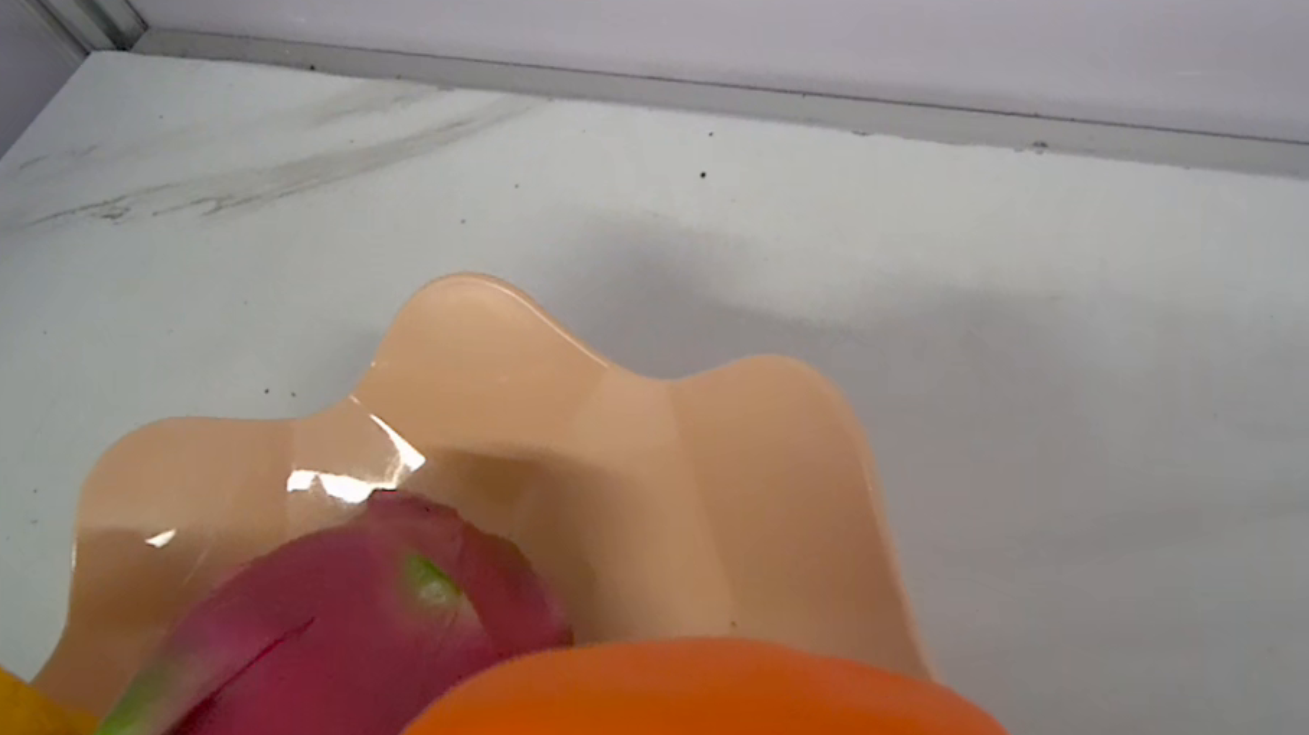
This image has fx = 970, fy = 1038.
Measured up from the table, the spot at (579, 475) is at 0.038 m.
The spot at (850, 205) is 0.000 m above the table.
